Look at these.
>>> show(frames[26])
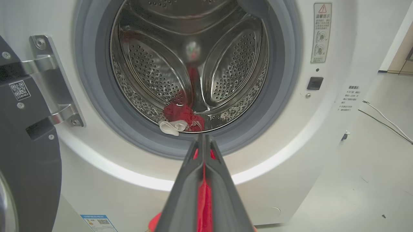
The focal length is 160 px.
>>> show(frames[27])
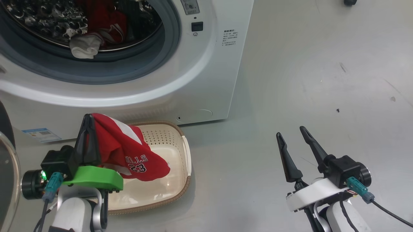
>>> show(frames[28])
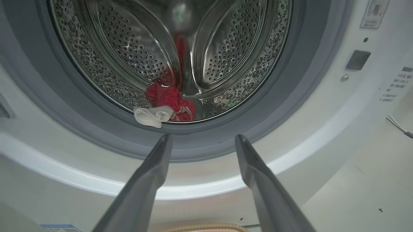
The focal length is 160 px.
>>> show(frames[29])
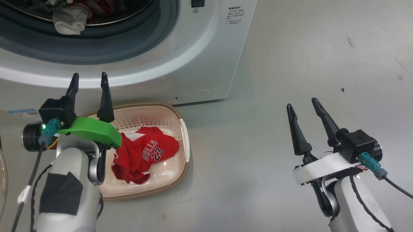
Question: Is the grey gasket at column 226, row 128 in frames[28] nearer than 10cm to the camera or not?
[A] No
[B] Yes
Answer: A

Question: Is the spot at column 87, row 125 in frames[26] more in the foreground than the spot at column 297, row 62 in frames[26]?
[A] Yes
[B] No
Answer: B

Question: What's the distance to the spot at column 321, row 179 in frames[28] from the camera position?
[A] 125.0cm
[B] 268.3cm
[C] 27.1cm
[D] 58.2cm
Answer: C

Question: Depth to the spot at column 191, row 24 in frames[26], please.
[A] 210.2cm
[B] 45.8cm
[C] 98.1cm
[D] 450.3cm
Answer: B

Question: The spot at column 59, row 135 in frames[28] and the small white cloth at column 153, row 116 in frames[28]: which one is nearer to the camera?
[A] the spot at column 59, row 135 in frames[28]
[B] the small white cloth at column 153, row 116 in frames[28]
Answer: A

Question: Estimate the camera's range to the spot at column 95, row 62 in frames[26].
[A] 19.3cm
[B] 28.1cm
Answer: A

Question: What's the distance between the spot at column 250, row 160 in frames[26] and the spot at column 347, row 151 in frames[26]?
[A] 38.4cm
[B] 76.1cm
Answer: B

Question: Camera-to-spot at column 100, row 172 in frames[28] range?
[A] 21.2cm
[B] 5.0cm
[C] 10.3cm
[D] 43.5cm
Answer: A

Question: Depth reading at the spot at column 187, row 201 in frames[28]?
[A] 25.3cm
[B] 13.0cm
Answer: A

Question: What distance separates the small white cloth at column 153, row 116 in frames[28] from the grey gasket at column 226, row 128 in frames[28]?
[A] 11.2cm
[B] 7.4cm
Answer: A

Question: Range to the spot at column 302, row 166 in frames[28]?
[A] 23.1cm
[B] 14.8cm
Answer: A

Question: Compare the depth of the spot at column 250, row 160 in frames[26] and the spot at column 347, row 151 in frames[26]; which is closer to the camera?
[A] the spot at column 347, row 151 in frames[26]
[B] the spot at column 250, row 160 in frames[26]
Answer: B

